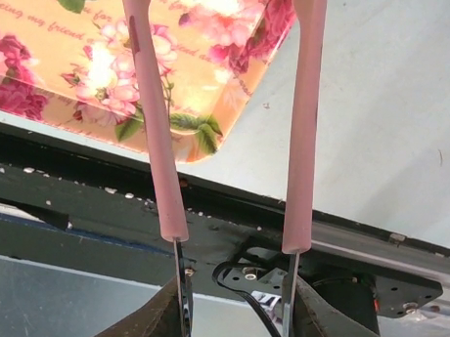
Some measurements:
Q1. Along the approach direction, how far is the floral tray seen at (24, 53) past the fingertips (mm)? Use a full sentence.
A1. Depth-wise, along the approach, the floral tray seen at (24, 53) lies in front of the fingers by 117 millimeters.

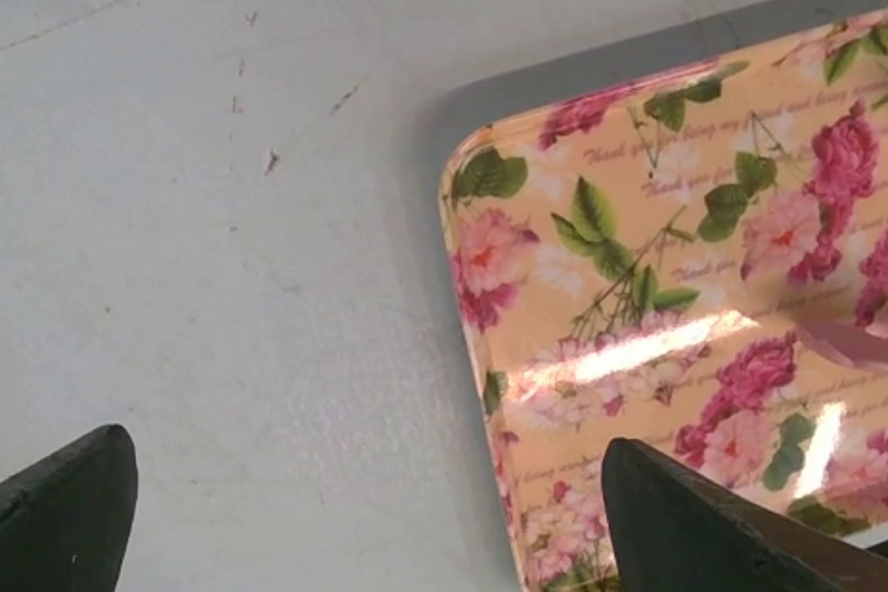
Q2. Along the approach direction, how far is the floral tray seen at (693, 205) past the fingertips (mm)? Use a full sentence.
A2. Depth-wise, along the approach, the floral tray seen at (693, 205) lies in front of the fingers by 151 millimeters.

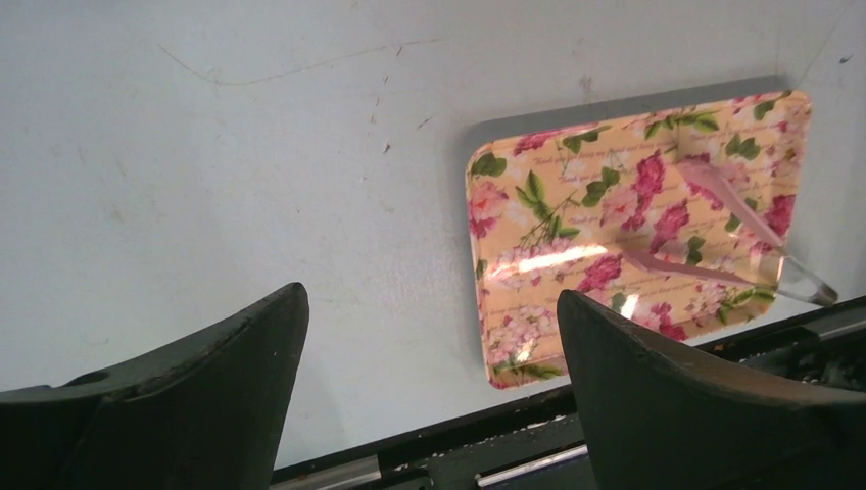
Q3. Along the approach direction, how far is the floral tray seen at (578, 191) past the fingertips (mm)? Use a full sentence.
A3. Depth-wise, along the approach, the floral tray seen at (578, 191) lies in front of the fingers by 167 millimeters.

